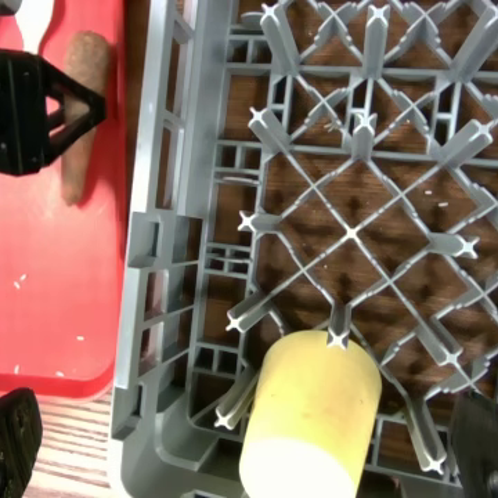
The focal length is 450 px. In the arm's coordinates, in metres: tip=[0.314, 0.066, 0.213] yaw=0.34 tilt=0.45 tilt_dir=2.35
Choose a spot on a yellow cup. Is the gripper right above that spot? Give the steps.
Yellow cup: pixel (311, 407)
Going straight down, the gripper lands at: (311, 292)
Error right in the picture: about 0.008 m
Error up in the picture: about -0.038 m
Picture right, in the arm's axes = (cos(yaw), sin(yaw)) = (cos(0.34), sin(0.34)) = (0.943, 0.333)
Picture up, in the arm's axes = (-sin(yaw), cos(yaw)) = (-0.333, 0.943)
Move = error right * picture right + error up * picture up = 0.008 * (0.943, 0.333) + (-0.038) * (-0.333, 0.943) = (0.020, -0.033) m
Target = tip + move = (0.314, 0.066) + (0.020, -0.033) = (0.334, 0.033) m
Distance to move = sqrt(0.020^2 + (-0.033)^2) = 0.039 m
Lined up (within 0.02 m)? 0.039 >= 0.02, so no
